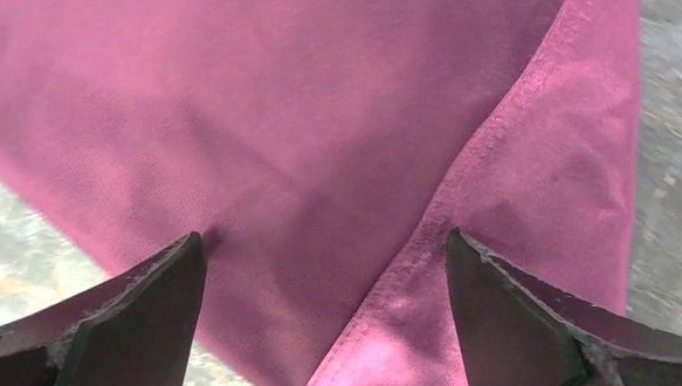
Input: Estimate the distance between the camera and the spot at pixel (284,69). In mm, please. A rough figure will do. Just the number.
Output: 152
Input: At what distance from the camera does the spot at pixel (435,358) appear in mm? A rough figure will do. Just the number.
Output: 158
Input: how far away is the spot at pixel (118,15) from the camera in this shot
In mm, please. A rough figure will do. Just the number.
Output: 157
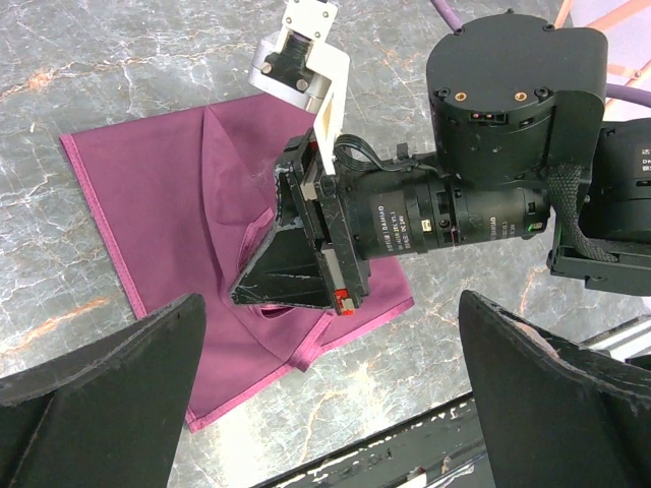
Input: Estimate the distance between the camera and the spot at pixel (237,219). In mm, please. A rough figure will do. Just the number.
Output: 383
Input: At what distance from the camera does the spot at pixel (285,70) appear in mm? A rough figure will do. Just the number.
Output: 210
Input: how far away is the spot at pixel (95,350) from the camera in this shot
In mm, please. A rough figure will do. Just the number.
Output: 95
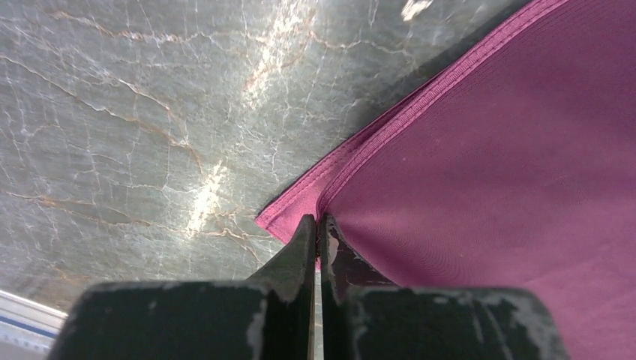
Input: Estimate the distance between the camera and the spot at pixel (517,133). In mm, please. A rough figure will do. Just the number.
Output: 139
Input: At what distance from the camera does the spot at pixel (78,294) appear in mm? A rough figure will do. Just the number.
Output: 290
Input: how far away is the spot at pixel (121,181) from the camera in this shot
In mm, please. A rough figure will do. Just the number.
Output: 194
